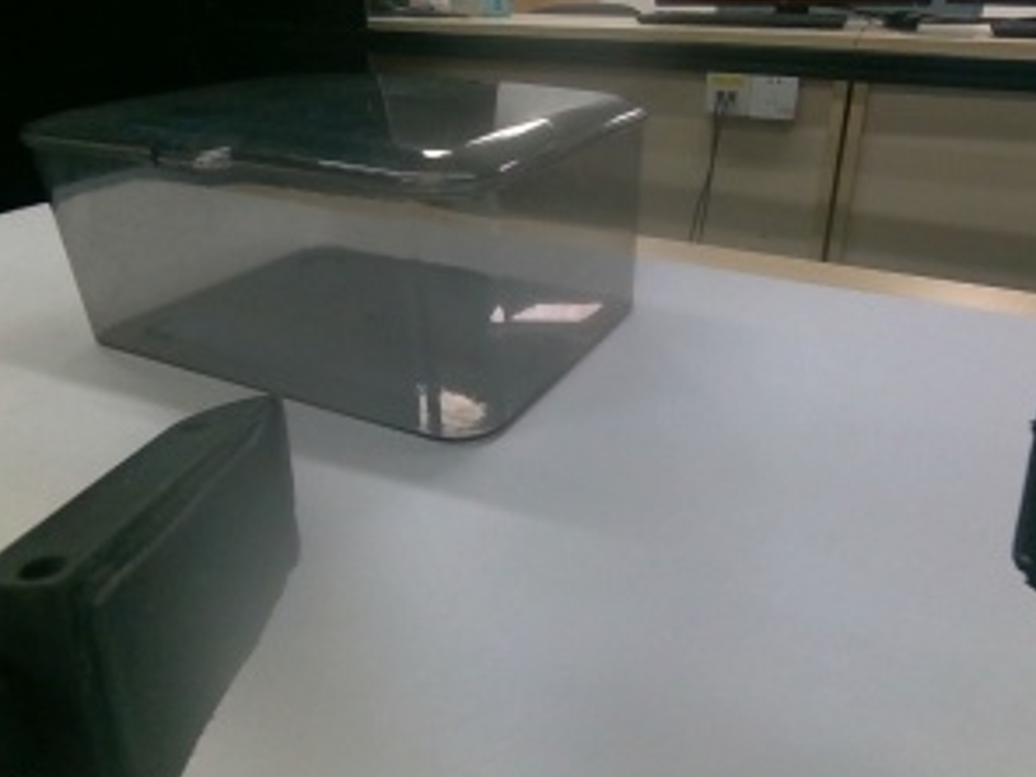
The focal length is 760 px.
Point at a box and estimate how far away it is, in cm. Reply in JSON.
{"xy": [341, 243], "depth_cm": 26.2}
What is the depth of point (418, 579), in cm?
22.2
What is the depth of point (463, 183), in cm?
24.2
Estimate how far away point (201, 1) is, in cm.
143.7
